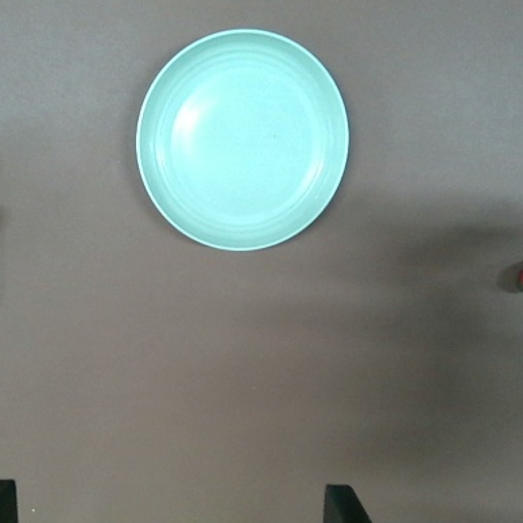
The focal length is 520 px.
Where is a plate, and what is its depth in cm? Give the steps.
Pixel: (243, 128)
Edges: (242, 30), (242, 250)
Apparent size = 250 − 30 = 220 px
True size ≈ 19.9 cm
Distance from the camera = focal length × true size / apparent size = 520 × 19.9 / 220 = 47.0 cm
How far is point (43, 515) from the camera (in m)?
0.662
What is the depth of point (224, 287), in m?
0.559
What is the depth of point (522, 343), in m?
0.572
